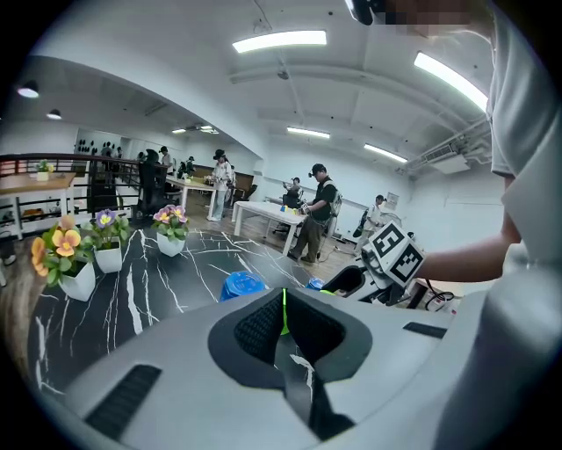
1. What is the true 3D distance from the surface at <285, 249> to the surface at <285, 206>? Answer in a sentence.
The real-world distance between the surface at <285, 249> and the surface at <285, 206> is approximately 0.63 meters.
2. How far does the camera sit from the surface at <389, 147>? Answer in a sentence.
The picture puts the surface at <389, 147> at a depth of 2.95 meters.
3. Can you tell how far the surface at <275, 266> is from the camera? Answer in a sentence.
The estimated depth of the surface at <275, 266> from the camera is 0.49 meters.
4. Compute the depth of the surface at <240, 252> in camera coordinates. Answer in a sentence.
From the lens, the surface at <240, 252> is about 0.51 meters away.
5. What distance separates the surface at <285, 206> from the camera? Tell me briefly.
The surface at <285, 206> sits 1.88 meters from the camera.
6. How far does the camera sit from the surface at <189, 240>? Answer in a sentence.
Relative to the camera, the surface at <189, 240> sits at a depth of 0.46 meters.
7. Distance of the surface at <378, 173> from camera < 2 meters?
no
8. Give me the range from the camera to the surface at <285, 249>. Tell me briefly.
The surface at <285, 249> is at a depth of 1.57 meters.
